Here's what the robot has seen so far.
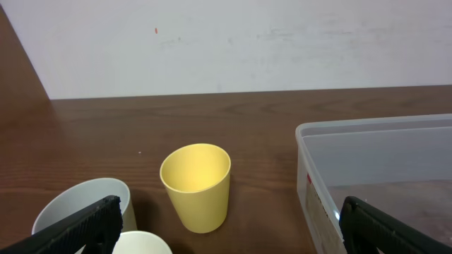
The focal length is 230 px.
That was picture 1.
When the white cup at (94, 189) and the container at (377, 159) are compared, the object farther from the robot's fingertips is the container.
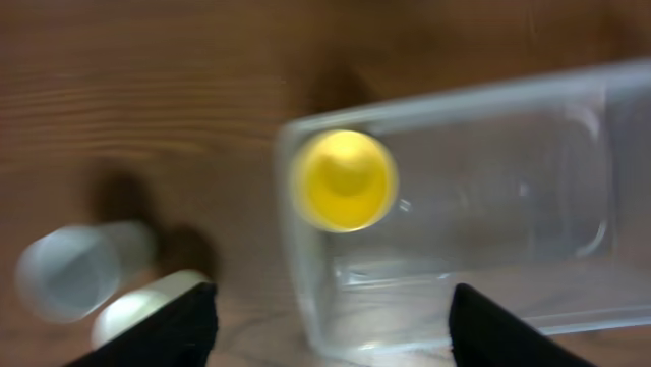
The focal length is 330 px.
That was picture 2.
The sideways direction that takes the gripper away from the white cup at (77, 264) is right.
